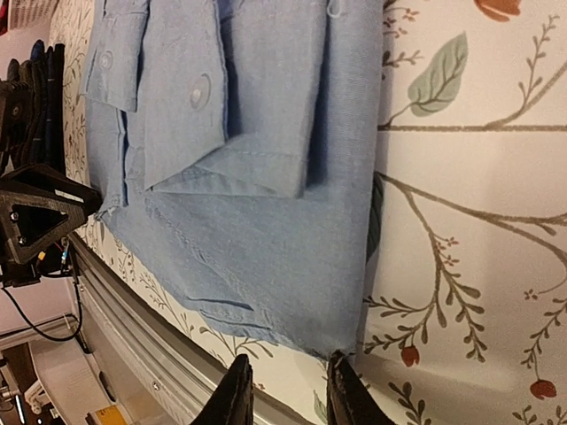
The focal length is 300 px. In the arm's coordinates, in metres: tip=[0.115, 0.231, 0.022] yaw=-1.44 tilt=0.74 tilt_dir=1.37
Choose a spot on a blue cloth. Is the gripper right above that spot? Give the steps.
Blue cloth: at (233, 108)
Spot straight below the gripper: (306, 351)
Error right in the picture ≈ -0.020 m
Error up in the picture ≈ 0.083 m
Picture right, in the arm's axes = (cos(yaw), sin(yaw)) = (cos(-1.44), sin(-1.44)) = (0.130, -0.991)
Picture up, in the arm's axes = (-sin(yaw), cos(yaw)) = (0.991, 0.130)
Move = error right · picture right + error up · picture up = -0.020 · (0.130, -0.991) + 0.083 · (0.991, 0.130) = (0.080, 0.031) m
Target = tip + move = (0.115, 0.231) + (0.080, 0.031) = (0.195, 0.262) m
Length of the move = √(0.080² + 0.031²) = 0.086 m
Lined up (within 0.02 m)? 0.086 ≥ 0.02, so no
